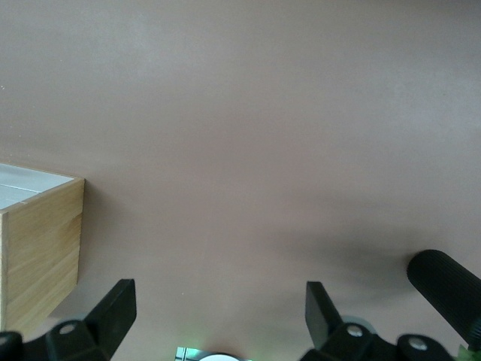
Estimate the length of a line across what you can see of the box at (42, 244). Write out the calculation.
Real size ≈ 27.7 cm
Opposite edges: (42, 171), (42, 322)
Size in pixels = 322 - 171 = 151 px
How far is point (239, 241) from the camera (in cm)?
61.7
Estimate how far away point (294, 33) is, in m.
0.52
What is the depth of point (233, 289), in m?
0.65
